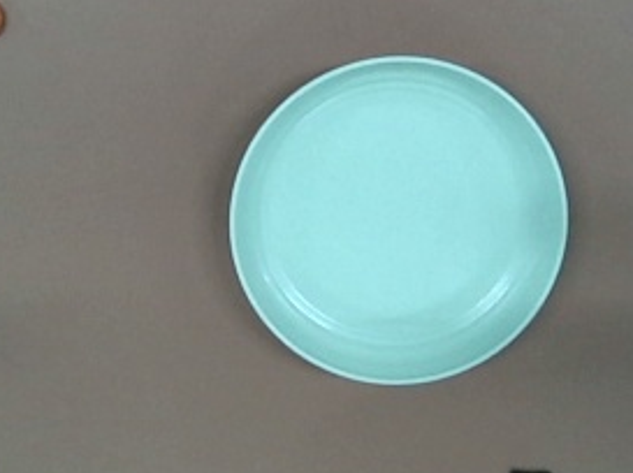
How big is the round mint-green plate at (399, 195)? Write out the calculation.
True span ≈ 19.7 cm
Edges: (230, 221), (566, 221)
Span in pixels = 566 - 230 = 336 px
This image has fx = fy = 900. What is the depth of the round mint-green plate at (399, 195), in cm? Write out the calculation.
Depth = focal length × true span / span in pixels = 900 × 19.7 / 336 = 52.8 cm
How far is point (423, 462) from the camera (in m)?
0.581
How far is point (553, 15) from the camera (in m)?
0.528
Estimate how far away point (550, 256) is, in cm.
53.0
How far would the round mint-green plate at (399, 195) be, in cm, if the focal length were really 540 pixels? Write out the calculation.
Depth = focal length × true span / span in pixels = 540 × 19.7 / 336 = 31.7 cm
